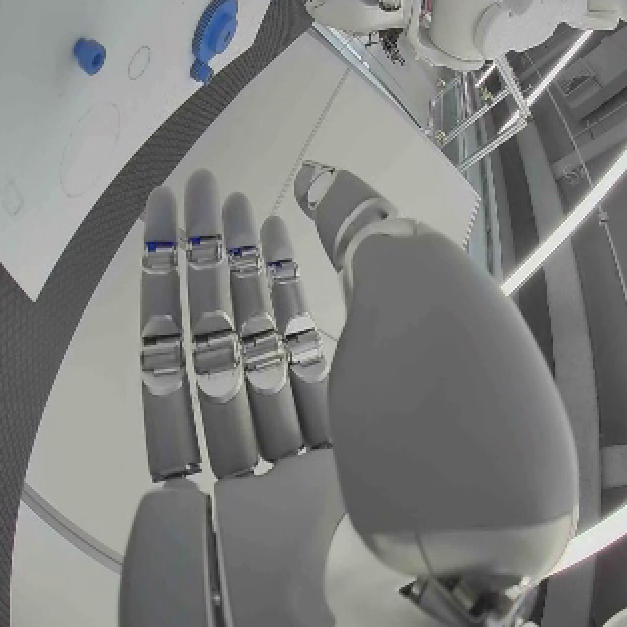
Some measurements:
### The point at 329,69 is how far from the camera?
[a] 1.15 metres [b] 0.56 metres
a

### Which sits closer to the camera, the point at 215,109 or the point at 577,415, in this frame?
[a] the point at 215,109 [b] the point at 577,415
a

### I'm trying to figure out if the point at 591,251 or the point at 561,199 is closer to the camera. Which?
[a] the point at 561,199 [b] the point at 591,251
b

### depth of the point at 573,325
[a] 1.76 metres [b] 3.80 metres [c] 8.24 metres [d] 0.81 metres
a

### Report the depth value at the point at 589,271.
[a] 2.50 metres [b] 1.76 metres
b

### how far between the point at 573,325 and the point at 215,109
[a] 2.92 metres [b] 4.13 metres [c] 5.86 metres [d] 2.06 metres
a

